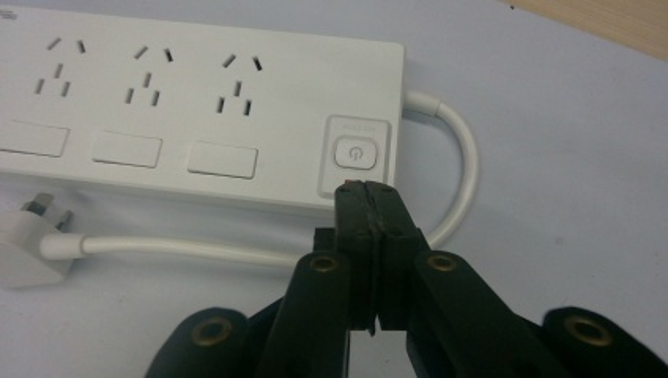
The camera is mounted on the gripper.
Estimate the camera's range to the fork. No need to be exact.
I'd need a view that shows the fork, and this one doesn't.
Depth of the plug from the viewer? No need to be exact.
I'd say 14 cm.
